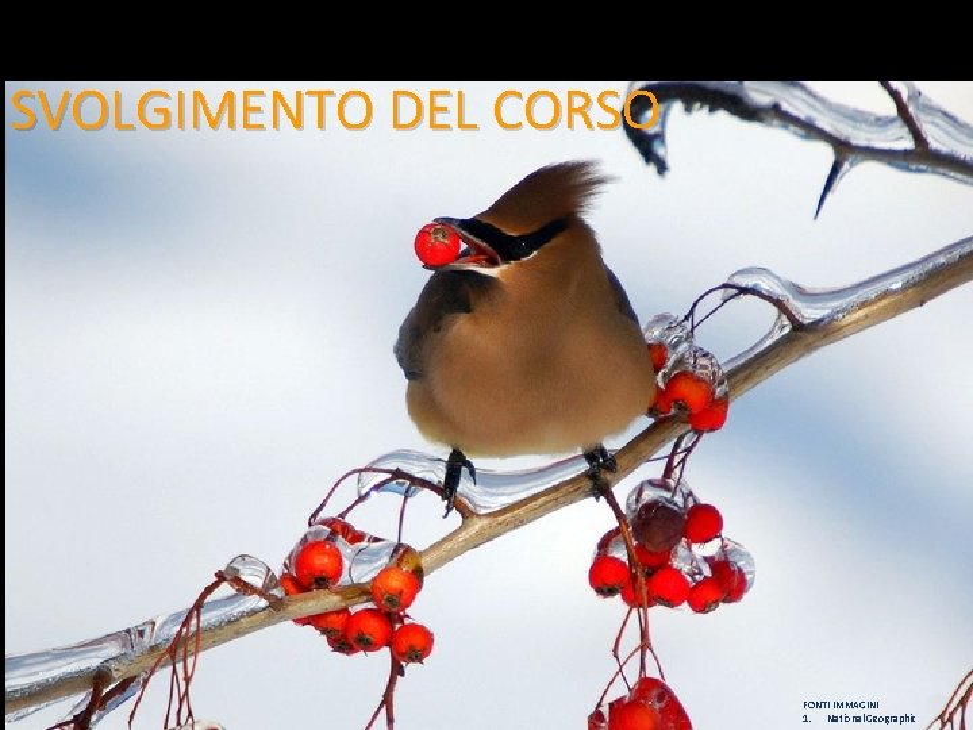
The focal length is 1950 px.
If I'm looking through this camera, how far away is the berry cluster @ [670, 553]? roughly 502 mm
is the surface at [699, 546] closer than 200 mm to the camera no
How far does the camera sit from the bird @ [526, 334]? roughly 584 mm
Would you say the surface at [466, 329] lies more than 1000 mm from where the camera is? no
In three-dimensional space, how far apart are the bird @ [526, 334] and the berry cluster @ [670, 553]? roughly 106 mm
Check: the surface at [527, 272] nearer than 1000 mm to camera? yes
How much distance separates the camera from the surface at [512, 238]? roughly 550 mm
